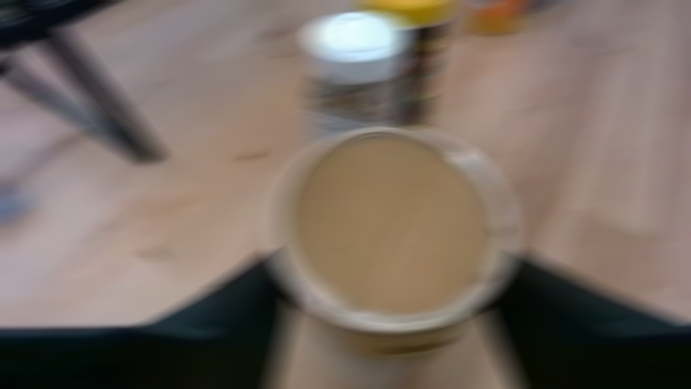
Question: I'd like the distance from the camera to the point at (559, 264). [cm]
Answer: Approx. 21.2 centimetres.

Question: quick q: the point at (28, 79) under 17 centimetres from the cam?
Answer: Nope.

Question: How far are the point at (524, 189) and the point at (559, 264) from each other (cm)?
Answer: Approx. 5.6 centimetres.

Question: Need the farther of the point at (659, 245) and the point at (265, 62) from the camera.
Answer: The point at (265, 62).

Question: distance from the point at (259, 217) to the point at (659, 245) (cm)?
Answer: Approx. 25.6 centimetres.

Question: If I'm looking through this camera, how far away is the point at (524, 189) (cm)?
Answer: Approx. 24.4 centimetres.

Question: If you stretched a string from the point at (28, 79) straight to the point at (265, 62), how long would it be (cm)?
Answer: Approx. 21.5 centimetres.

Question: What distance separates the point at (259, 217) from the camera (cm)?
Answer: Approx. 23.3 centimetres.

